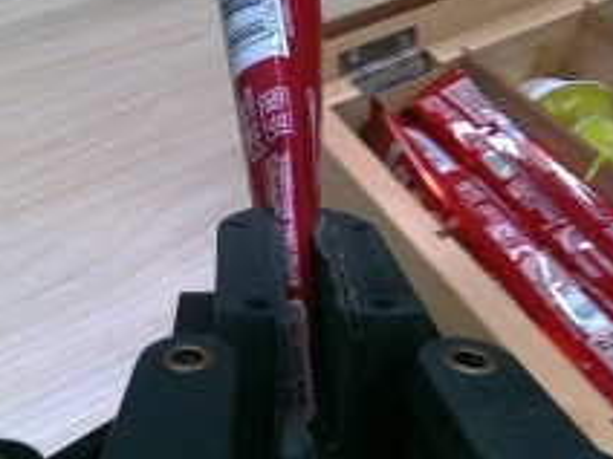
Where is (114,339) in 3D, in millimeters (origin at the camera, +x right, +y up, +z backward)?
(-80, -45, -252)

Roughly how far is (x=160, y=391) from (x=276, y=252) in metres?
0.03

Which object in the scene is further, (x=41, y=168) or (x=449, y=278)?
(x=41, y=168)

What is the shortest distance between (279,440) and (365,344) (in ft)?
0.06

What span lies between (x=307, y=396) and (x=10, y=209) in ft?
0.82

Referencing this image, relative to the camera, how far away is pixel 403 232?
0.20m

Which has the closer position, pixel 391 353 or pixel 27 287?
pixel 391 353

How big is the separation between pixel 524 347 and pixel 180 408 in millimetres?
139

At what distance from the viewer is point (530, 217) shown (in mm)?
221

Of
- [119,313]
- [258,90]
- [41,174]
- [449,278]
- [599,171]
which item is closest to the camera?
[258,90]

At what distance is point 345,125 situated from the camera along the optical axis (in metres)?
0.24

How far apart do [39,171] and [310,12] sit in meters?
0.23

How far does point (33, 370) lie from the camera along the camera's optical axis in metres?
0.24

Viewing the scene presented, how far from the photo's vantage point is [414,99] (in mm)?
257

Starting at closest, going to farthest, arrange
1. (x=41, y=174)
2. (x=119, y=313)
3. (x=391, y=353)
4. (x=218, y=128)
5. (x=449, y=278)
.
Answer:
(x=391, y=353) < (x=449, y=278) < (x=119, y=313) < (x=41, y=174) < (x=218, y=128)

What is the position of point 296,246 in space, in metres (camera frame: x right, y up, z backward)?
(-0.002, -0.003, -0.098)

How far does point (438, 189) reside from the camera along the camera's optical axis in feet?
0.69

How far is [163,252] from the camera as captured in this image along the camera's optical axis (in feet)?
0.92

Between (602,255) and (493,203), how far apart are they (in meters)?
0.04

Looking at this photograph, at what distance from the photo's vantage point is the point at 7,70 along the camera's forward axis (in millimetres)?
354

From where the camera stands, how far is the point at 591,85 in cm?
27.8

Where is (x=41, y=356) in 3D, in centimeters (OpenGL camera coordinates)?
(-10.8, -5.2, -24.4)
